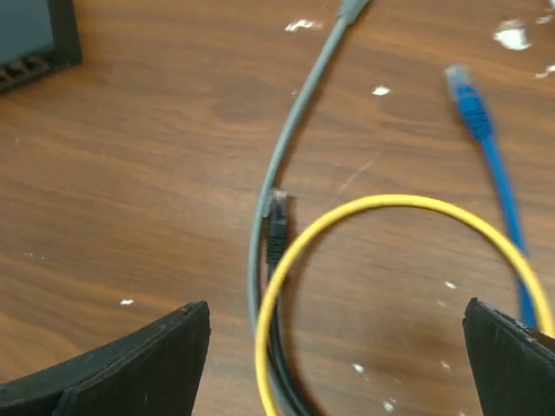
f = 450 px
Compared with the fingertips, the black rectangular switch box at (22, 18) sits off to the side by 0.210 meters left.
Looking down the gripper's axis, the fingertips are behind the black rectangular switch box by 0.226 meters.
